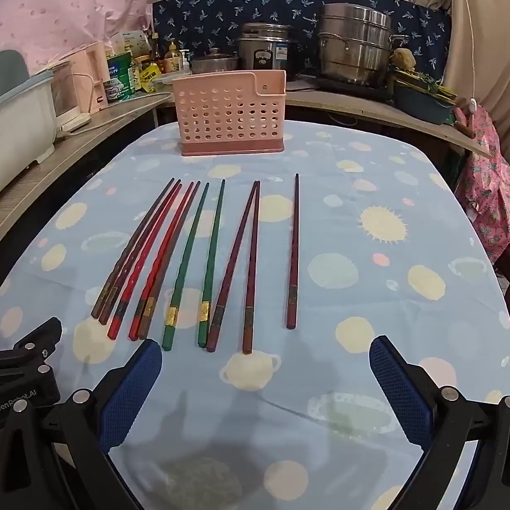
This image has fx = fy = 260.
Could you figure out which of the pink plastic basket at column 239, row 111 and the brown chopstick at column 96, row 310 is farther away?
The farther one is the pink plastic basket.

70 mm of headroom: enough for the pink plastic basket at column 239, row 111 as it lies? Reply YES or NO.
NO

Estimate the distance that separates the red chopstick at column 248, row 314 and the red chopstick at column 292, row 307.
roughly 37 mm

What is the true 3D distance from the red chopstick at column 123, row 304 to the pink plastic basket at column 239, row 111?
I'd say 343 mm.

